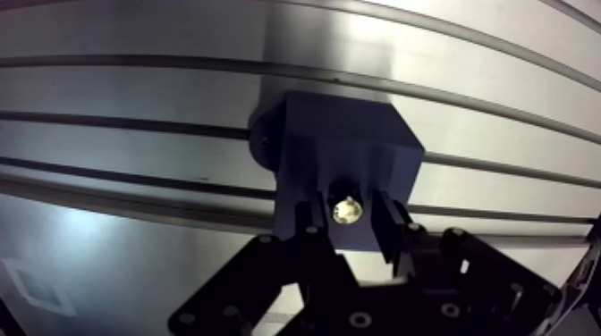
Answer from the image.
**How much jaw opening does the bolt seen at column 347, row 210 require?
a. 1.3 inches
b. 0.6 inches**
b. 0.6 inches

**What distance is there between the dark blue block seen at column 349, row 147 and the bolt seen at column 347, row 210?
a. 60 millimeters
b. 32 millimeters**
b. 32 millimeters

